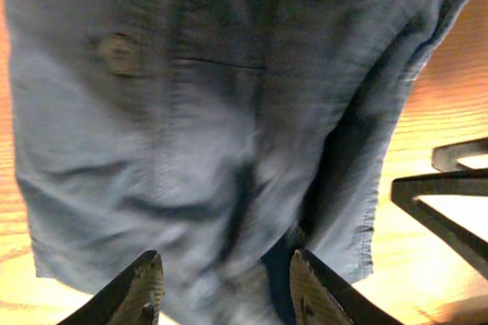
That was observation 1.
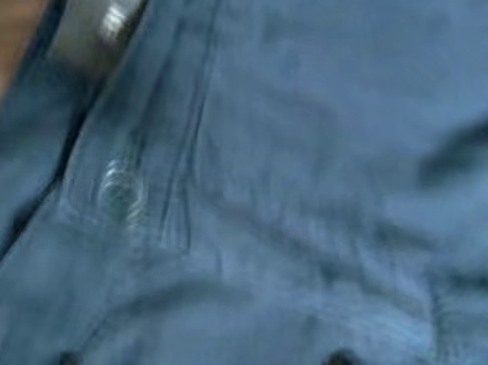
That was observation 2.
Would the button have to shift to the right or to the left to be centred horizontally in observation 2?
Right.
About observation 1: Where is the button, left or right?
Left.
